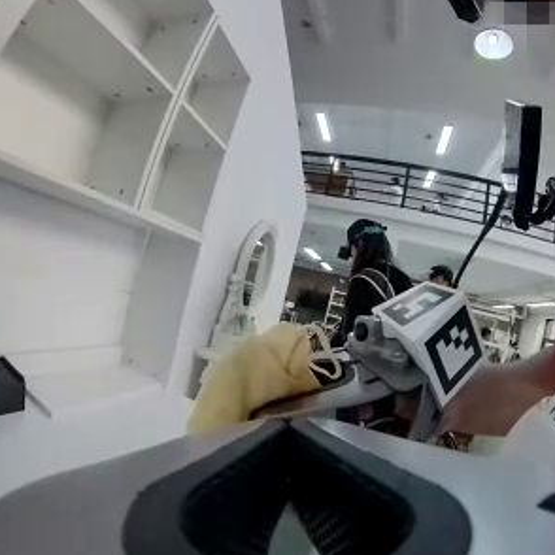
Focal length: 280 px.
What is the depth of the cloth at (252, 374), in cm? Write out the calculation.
Physical span ≈ 4.3 cm
Edges: (239, 344), (265, 402)
Span in the image = √((265 - 239)² + (402 - 344)²) = 64 px
Distance = focal length × physical span / span in the image = 280 × 4.3 / 64 = 18.8 cm
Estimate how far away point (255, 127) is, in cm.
153.4
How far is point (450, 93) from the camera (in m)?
3.83
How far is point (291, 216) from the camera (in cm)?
250.0
